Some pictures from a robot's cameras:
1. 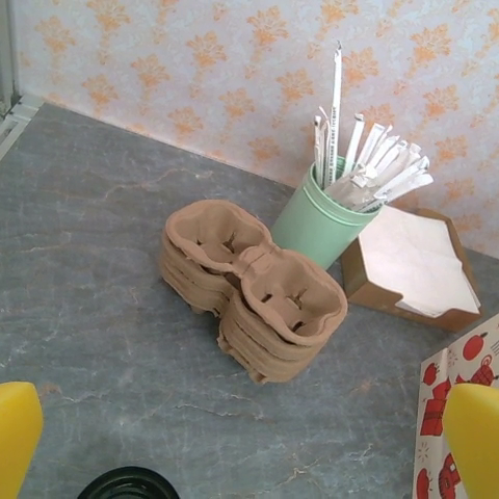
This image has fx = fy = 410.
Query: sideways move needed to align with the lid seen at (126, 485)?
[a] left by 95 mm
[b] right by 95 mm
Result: [a]
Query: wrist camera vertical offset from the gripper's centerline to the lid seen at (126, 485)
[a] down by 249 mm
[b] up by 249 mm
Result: [a]
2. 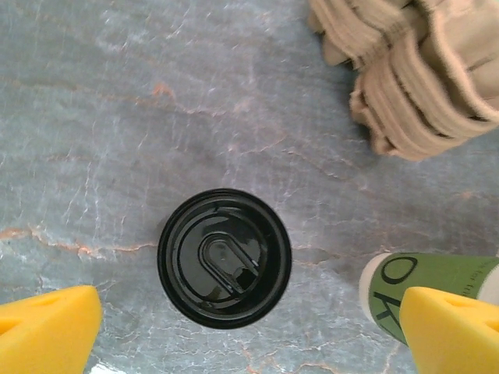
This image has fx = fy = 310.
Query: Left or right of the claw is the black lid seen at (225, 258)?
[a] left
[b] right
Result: [a]
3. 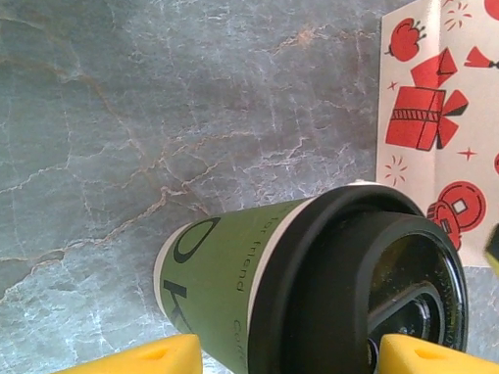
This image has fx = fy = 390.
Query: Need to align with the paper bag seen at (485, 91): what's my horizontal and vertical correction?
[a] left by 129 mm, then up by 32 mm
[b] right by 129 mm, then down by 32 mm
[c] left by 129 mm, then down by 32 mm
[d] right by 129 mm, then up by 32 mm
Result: [d]
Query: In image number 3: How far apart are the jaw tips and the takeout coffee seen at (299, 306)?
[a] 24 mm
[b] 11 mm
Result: [b]
